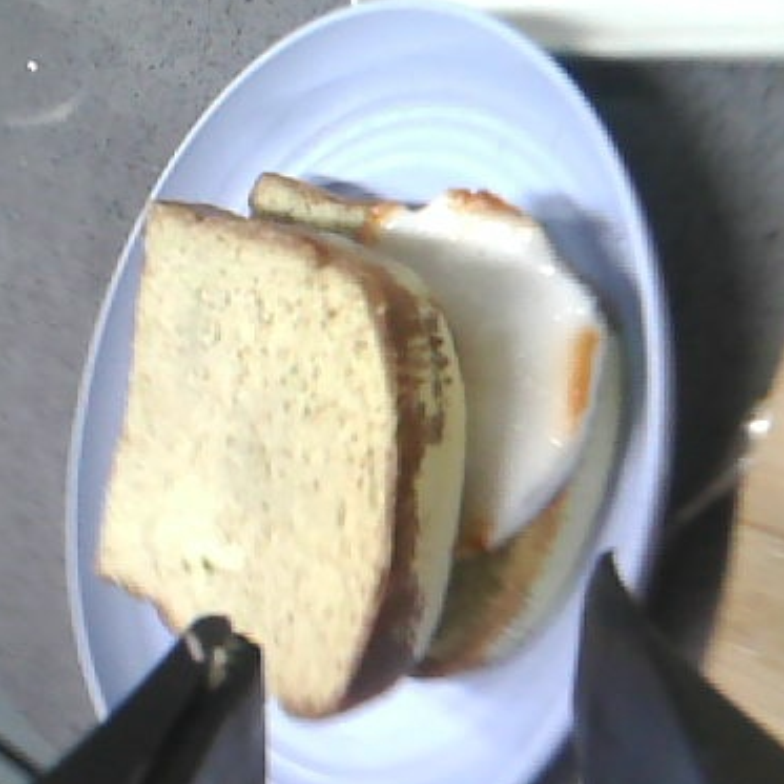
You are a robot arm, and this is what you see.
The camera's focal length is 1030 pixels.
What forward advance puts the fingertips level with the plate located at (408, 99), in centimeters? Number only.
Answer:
16.5
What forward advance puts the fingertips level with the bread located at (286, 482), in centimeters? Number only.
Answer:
9.7
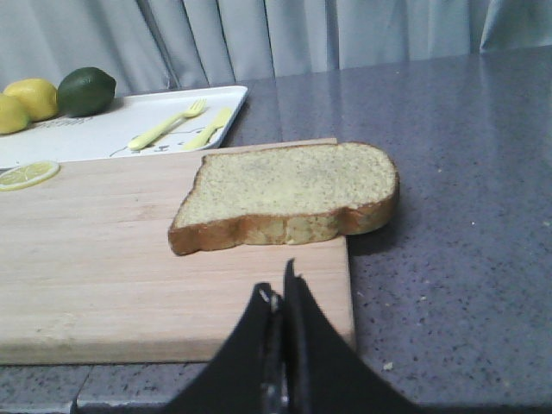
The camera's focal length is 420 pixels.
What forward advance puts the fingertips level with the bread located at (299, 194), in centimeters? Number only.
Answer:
15.3
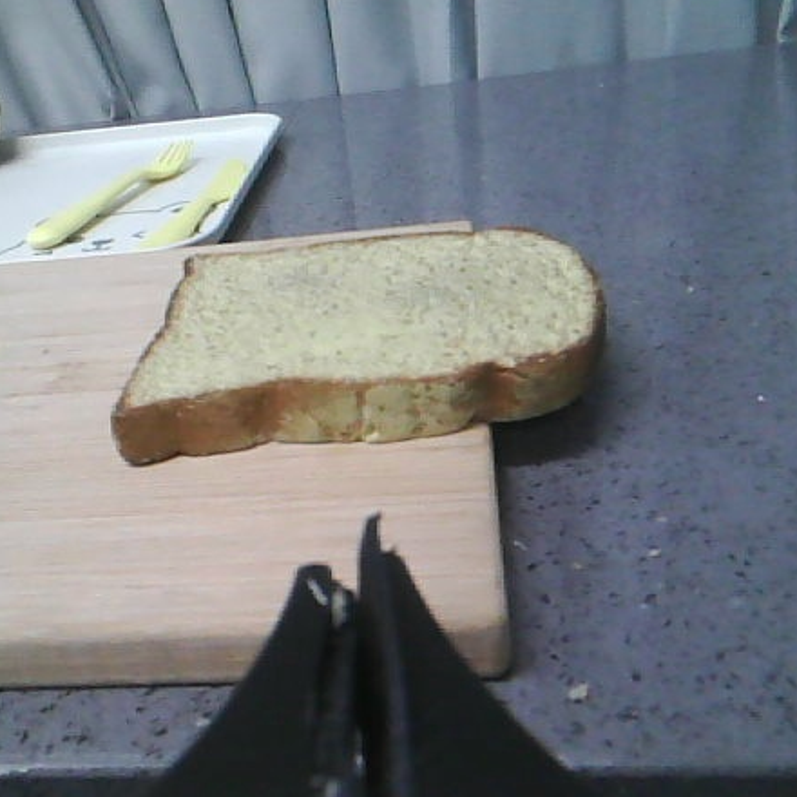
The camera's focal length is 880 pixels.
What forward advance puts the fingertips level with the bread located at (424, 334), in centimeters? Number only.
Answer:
15.3
